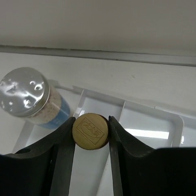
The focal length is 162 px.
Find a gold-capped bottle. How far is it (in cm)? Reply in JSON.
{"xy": [91, 132], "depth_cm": 12.1}
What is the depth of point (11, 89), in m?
0.18
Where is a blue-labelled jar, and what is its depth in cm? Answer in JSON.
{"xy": [54, 114], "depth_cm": 22.4}
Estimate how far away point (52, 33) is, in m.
0.35
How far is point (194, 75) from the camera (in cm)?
33.2
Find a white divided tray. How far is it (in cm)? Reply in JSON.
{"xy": [146, 122], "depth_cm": 30.4}
